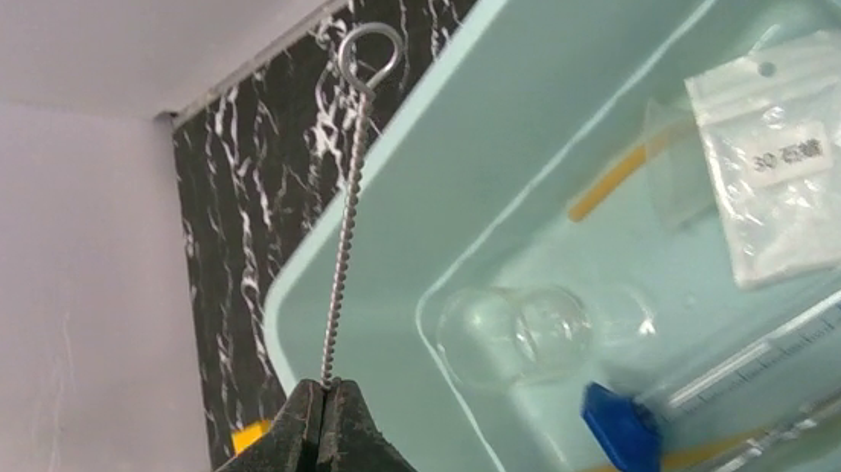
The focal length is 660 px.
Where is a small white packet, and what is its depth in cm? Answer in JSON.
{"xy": [779, 104], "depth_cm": 26.6}
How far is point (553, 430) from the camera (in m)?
0.393
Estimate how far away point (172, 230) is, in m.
0.729
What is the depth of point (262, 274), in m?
0.604
